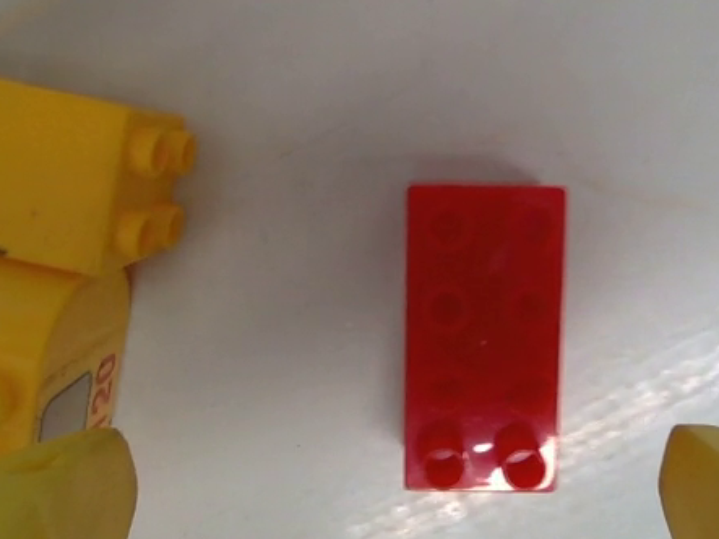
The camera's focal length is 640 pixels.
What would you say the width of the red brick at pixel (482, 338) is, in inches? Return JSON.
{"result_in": 1.2}

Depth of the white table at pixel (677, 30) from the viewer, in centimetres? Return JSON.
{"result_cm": 13.9}

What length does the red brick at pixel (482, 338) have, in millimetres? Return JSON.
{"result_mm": 63}

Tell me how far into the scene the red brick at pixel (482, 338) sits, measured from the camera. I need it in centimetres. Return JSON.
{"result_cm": 12.9}

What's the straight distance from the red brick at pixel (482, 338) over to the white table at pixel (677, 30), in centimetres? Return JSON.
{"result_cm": 8.0}

